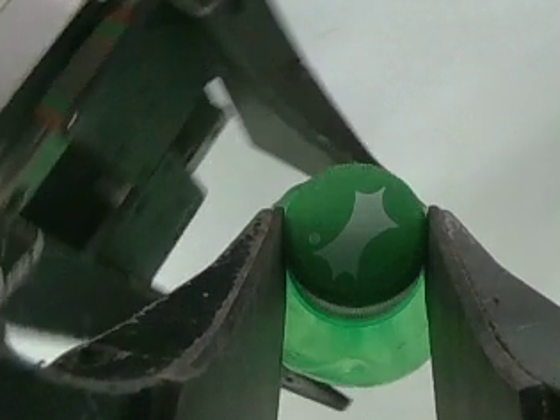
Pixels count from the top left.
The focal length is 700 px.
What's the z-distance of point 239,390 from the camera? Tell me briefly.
Close to 91 mm.
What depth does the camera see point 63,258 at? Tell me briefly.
Roughly 164 mm.
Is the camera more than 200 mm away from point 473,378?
No
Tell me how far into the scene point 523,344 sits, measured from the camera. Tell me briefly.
Maybe 77 mm.
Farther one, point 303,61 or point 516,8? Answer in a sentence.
Point 516,8 is further away.
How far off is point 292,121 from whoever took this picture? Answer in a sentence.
It's 210 mm away.
